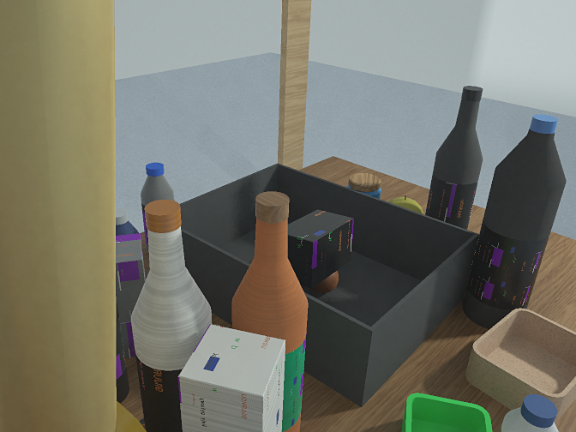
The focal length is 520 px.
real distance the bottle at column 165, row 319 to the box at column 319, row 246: 32.1 centimeters
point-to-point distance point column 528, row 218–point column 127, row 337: 55.0 centimeters
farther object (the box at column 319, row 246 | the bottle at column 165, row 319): The box
